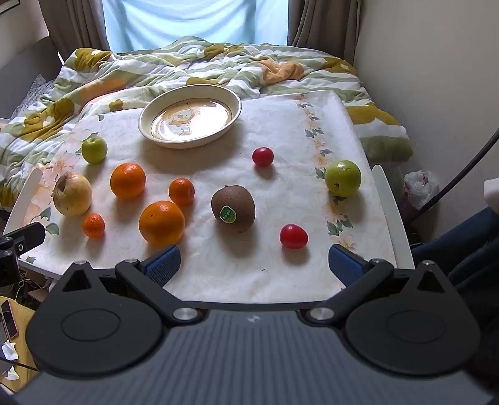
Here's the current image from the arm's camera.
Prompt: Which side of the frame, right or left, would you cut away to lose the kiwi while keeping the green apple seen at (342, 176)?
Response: Left.

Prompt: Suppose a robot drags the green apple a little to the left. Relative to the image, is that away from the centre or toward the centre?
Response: Toward the centre.

